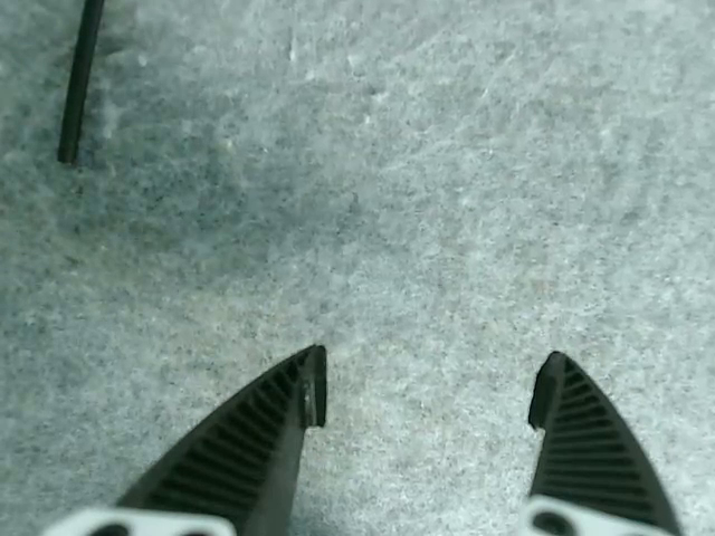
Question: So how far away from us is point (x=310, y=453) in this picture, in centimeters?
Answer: 19.2 cm

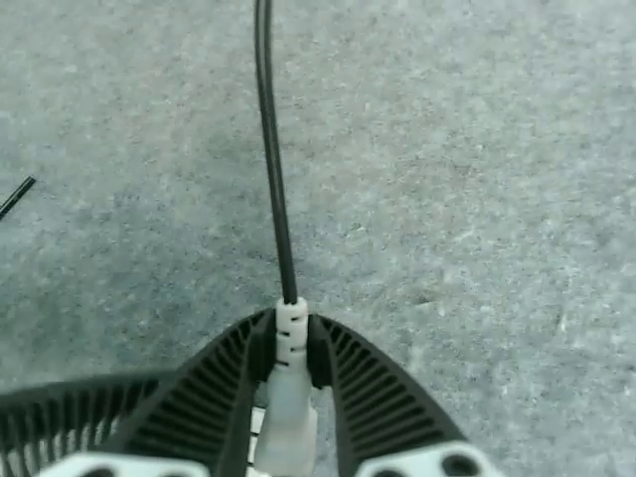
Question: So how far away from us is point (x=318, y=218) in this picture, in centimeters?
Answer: 24.5 cm

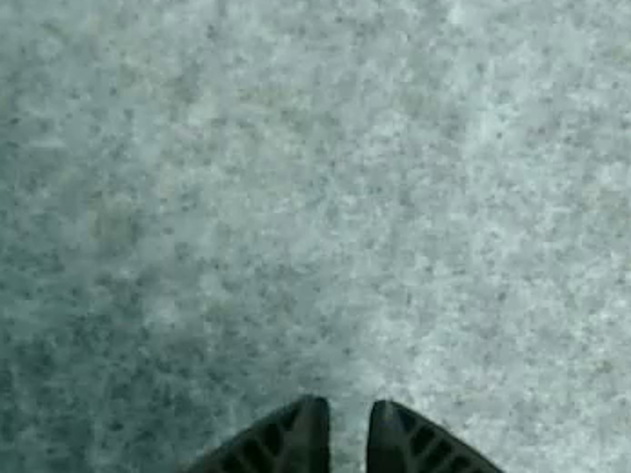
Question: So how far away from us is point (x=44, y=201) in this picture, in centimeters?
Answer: 13.3 cm

